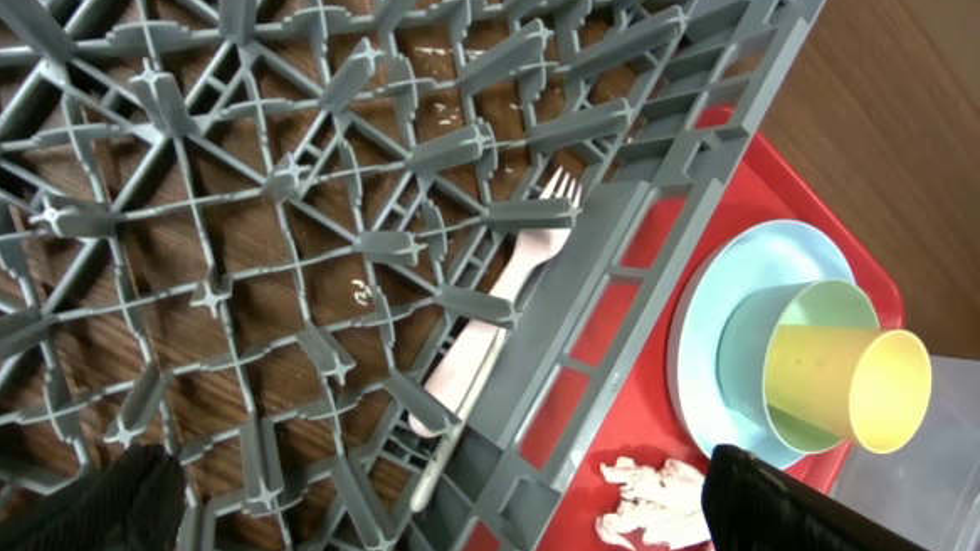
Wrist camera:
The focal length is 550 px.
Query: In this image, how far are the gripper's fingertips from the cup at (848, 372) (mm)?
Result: About 322 mm
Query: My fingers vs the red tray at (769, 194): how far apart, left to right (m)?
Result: 0.239 m to the right
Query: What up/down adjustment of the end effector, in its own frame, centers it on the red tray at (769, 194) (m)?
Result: 0.046 m down
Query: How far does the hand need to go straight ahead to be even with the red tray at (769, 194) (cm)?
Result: About 31.4 cm
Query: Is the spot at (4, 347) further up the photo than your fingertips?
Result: Yes
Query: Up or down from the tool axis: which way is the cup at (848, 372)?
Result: Down
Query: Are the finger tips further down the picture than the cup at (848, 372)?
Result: Yes
